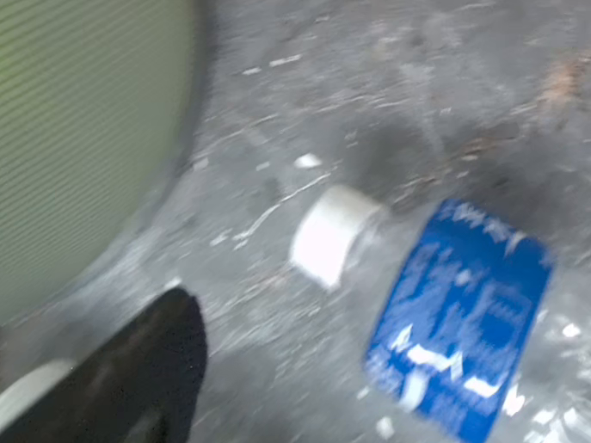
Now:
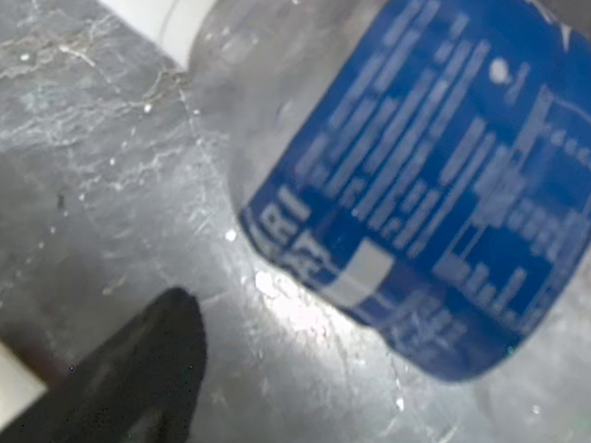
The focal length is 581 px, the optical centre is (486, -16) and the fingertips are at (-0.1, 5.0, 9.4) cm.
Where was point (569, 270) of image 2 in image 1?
[508, 377]
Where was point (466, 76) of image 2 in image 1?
[448, 281]
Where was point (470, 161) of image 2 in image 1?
[452, 325]
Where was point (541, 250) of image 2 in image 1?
[491, 367]
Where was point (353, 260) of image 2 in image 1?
[407, 384]
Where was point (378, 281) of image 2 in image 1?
[420, 394]
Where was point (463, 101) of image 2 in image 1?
[447, 295]
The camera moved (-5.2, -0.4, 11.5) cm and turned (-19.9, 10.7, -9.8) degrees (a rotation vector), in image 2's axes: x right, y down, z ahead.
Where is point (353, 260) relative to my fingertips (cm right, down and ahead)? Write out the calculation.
Match in image 1: (407, 384)
Lens distortion: small, but non-square pixels can throw off triangulation
Estimated depth ≈ 8.8 cm
Right of the camera ≈ -2.0 cm
Down from the camera ≈ 3.9 cm
Offset = (right, down, depth) - fingertips = (-2.0, 3.9, 8.8) - (-0.1, 5.0, 9.4) = (-1.9, -1.1, -0.6) cm
Between the fingers? maybe
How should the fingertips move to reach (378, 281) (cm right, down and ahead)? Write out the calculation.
Match in image 1: (420, 394)
Lens distortion: small, but non-square pixels can throw off triangulation
Estimated depth ≈ 8.9 cm
Right of the camera ≈ -1.6 cm
Down from the camera ≈ 4.2 cm
Offset = (right, down, depth) - fingertips = (-1.6, 4.2, 8.9) - (-0.1, 5.0, 9.4) = (-1.5, -0.8, -0.5) cm
Between the fingers? yes
